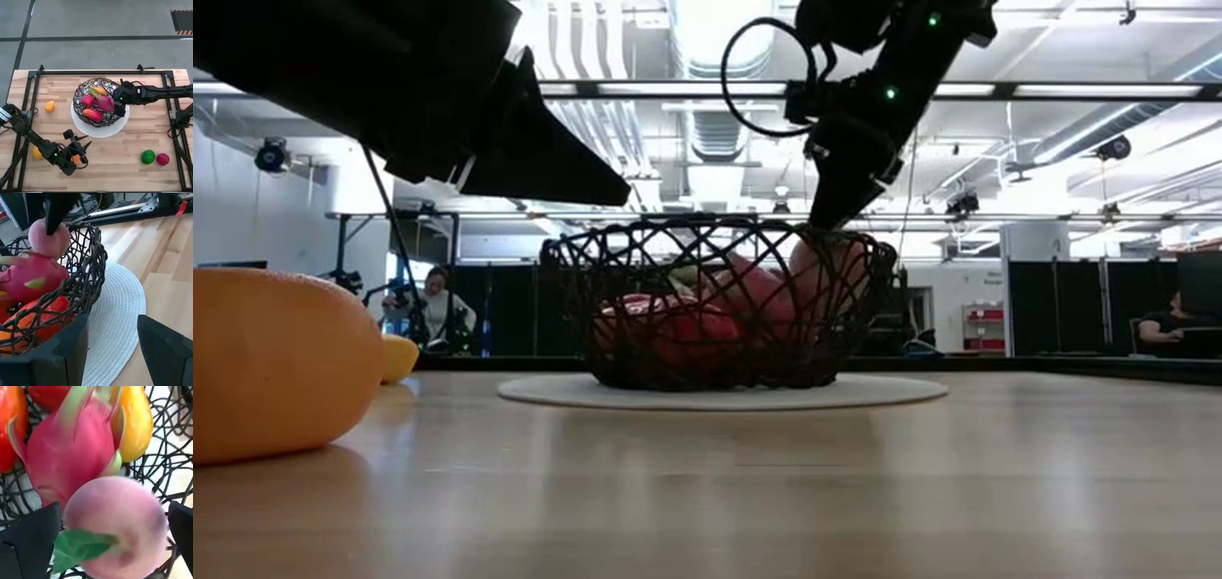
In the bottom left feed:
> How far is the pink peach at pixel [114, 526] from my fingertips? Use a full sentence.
The pink peach at pixel [114, 526] is located 1 cm from the end effector's fingertips.
